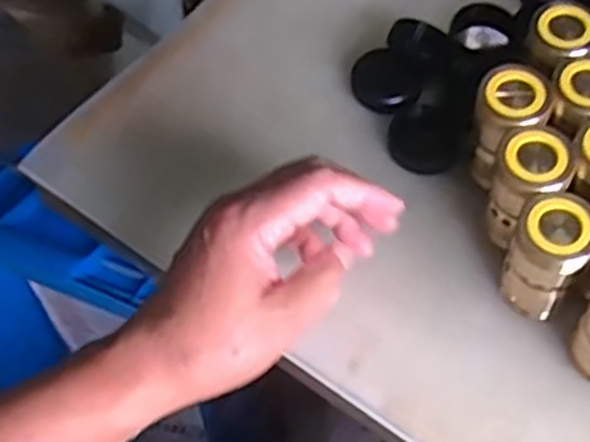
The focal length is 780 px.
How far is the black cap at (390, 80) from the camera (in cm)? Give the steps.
Opposite edges: (350, 80), (422, 80)
True span: about 4.5 cm
Span in pixels = 422 - 350 = 72 px
Distance from the camera = focal length * true span / span in pixels = 780 * 4.5 / 72 = 48.8 cm
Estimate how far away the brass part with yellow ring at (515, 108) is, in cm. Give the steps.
Opposite edges: (551, 86), (471, 173)
True span: about 6.7 cm
Span in pixels = sqrt((551 - 471)^2 + (173 - 86)^2) = 118 px
Distance from the camera = focal length * true span / span in pixels = 780 * 6.7 / 118 = 44.3 cm
